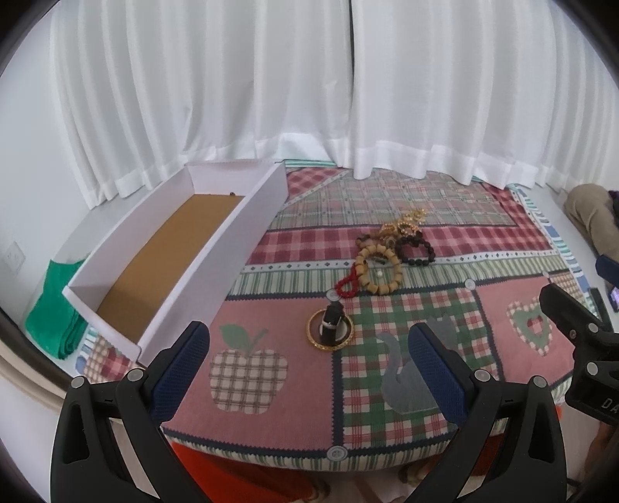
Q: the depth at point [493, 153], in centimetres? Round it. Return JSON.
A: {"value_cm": 51}
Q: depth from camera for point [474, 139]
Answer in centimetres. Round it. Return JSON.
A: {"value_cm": 48}
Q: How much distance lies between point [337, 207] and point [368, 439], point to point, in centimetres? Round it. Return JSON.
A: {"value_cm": 45}
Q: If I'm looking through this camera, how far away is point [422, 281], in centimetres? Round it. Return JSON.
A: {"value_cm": 37}
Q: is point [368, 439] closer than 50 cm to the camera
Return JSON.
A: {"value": true}
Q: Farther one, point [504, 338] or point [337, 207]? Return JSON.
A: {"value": "point [337, 207]"}
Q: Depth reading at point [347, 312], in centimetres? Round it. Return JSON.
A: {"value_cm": 34}
